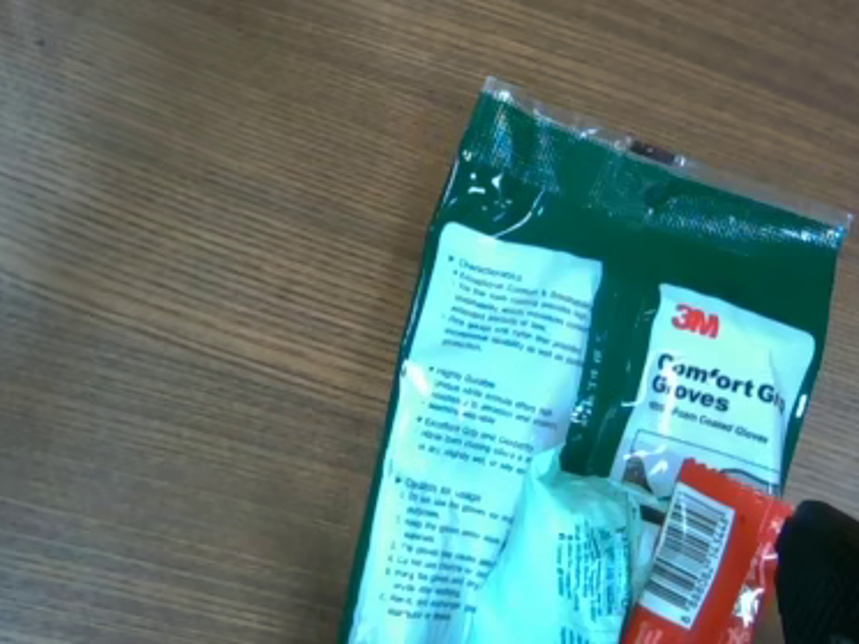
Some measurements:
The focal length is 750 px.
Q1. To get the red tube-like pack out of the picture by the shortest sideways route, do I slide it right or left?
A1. Right

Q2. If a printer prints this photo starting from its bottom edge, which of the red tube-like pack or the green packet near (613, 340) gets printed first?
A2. The red tube-like pack

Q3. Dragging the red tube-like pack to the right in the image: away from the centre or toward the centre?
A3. Away from the centre

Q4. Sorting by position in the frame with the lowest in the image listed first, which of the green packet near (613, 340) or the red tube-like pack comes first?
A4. The red tube-like pack

